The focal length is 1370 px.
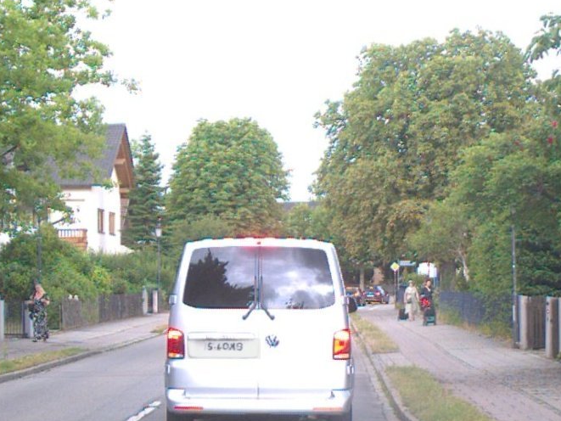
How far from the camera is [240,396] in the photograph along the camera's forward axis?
12.6 meters

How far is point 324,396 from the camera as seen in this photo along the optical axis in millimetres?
12689

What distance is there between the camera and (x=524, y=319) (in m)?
30.4

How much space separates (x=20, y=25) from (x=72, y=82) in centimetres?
236

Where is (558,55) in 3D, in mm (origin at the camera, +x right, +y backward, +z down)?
(2867, -14253, -1515)

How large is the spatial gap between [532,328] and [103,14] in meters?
12.2

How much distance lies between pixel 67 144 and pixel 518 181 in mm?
16154

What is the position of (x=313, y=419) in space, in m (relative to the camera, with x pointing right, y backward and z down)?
(0.31, -12.82, 1.88)

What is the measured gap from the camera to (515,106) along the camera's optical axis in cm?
6312

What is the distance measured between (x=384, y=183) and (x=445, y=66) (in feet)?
18.7

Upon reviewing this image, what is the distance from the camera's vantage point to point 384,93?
62253mm

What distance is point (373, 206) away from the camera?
2599 inches

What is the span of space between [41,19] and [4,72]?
1403 mm

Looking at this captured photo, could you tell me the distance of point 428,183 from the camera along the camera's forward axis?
6465 centimetres

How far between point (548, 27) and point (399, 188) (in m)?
51.6

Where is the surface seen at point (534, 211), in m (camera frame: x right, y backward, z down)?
(4.09, -22.15, 0.03)

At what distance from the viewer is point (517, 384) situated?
1931 centimetres

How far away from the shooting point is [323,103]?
68.7m
